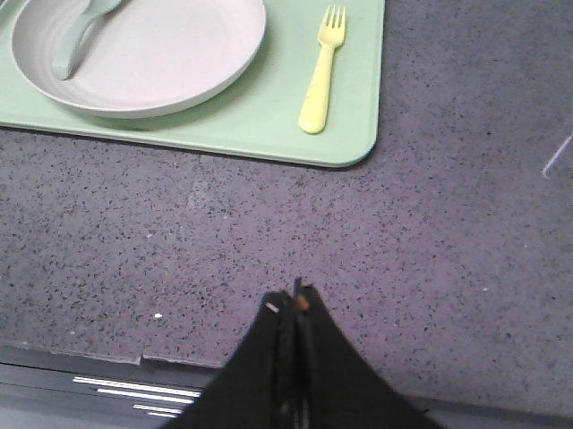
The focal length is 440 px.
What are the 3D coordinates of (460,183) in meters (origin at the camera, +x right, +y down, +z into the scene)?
(0.139, -0.016, 0.347)

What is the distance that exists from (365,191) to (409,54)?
6.59 inches

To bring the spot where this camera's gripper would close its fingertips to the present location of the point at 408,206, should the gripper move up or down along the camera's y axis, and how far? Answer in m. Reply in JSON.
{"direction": "up", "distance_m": 0.030}

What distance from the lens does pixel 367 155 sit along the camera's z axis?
361 millimetres

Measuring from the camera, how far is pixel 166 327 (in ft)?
0.940

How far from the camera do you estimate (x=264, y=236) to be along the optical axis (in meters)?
0.322

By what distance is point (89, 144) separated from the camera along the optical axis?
14.38 inches

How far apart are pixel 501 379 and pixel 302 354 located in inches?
9.43

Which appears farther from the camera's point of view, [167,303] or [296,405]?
[167,303]

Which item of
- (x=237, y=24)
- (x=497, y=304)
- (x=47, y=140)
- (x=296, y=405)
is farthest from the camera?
(x=237, y=24)

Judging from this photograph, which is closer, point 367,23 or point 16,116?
point 16,116

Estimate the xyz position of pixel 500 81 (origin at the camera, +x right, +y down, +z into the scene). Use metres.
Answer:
(0.199, -0.112, 0.407)

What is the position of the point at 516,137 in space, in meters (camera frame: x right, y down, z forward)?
(0.194, -0.056, 0.372)

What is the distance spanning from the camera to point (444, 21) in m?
0.452

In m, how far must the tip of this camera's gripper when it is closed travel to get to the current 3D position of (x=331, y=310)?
0.183

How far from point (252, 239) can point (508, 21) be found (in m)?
0.354

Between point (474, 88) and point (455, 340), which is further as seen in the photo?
point (474, 88)

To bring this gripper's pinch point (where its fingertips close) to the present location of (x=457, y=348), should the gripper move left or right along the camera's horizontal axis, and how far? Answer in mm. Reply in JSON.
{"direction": "right", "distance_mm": 107}

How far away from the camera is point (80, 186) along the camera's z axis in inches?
13.50

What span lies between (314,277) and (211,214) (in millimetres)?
91

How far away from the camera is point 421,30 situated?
0.445m

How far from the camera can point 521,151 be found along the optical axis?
14.35 inches

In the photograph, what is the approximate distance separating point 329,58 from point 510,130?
0.171 m

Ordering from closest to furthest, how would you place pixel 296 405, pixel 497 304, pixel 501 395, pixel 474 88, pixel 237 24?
pixel 296 405
pixel 501 395
pixel 497 304
pixel 474 88
pixel 237 24

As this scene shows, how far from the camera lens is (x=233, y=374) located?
0.249ft

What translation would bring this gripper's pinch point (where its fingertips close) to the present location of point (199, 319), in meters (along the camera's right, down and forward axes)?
(-0.058, 0.044, 0.173)

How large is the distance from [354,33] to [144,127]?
22.5 centimetres
